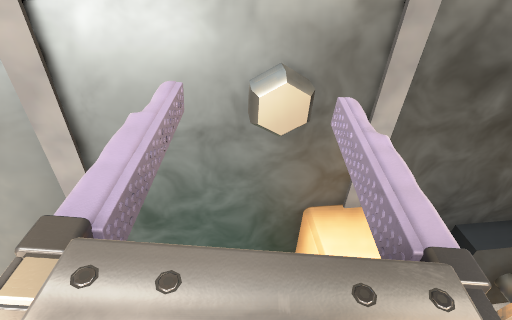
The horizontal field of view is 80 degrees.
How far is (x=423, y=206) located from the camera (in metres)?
0.096

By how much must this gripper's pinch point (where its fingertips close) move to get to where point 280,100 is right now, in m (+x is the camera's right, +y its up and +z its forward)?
(0.021, 0.025, 0.117)

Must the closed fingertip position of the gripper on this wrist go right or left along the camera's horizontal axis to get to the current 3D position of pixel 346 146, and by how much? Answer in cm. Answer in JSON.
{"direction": "right", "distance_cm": 4.0}

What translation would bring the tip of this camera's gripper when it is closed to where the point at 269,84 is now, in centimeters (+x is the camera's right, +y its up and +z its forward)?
(1.0, 3.8, 11.1)

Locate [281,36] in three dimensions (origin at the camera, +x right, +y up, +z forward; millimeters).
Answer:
(23, 112, 277)

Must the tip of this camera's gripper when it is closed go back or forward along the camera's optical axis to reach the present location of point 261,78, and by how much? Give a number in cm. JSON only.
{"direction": "forward", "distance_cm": 12.3}

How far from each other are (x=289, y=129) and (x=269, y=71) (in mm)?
59

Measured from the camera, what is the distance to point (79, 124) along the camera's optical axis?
303 millimetres

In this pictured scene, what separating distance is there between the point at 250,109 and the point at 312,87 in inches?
2.45

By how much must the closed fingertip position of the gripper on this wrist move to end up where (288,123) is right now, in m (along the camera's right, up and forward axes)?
(0.030, 0.005, 0.134)

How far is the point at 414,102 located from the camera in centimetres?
34.0

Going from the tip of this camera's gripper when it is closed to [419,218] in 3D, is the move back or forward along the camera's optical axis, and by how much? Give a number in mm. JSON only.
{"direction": "back", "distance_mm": 75}

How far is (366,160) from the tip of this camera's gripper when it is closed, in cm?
7.0

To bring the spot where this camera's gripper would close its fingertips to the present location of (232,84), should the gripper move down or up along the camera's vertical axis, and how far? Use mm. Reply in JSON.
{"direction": "up", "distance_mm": 43}

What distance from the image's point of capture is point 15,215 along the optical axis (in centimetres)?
36.3

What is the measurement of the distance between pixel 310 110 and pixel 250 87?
63 millimetres

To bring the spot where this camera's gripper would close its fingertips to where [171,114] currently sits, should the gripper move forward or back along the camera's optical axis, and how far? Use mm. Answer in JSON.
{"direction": "back", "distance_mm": 29}

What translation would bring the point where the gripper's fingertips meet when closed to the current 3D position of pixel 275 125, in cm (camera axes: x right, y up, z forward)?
(1.7, 0.3, 13.3)

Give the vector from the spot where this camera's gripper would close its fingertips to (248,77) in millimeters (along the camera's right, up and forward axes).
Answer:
(-9, 50, 131)

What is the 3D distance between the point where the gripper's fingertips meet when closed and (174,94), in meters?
0.045
